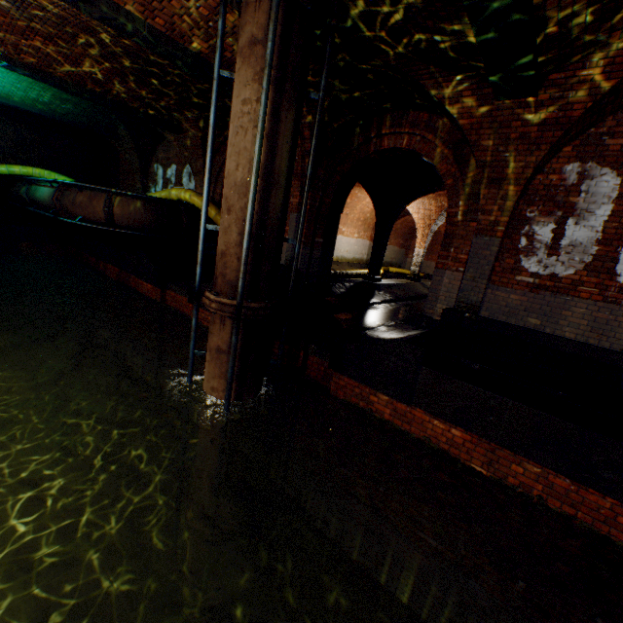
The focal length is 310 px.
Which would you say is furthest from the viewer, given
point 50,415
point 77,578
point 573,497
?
point 50,415

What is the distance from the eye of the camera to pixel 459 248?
6.48m

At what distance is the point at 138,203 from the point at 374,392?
846cm

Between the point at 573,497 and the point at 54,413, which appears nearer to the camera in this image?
the point at 573,497

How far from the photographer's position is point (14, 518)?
269 inches

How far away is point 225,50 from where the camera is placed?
5445 mm

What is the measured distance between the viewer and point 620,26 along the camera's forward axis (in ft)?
11.9

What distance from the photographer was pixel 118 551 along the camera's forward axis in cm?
639

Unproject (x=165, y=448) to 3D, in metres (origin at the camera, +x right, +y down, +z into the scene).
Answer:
(-4.12, 3.87, 8.81)

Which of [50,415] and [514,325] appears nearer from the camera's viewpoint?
[514,325]

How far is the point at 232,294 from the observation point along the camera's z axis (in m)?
4.77

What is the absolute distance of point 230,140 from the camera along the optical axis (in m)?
4.48

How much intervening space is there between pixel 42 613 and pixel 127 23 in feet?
32.0

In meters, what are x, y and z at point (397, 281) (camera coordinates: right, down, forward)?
(4.31, -1.49, 15.59)

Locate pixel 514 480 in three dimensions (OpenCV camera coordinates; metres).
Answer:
(2.81, 2.34, 4.32)

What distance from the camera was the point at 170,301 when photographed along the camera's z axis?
1009cm

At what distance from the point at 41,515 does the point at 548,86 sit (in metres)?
12.6

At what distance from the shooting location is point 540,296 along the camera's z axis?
19.0 feet

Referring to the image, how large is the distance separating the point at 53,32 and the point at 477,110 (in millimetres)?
8456

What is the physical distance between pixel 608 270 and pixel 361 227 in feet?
53.8

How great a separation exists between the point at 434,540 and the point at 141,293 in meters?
10.7

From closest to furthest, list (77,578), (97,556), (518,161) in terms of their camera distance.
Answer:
(518,161), (77,578), (97,556)

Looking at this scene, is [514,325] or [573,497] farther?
[514,325]
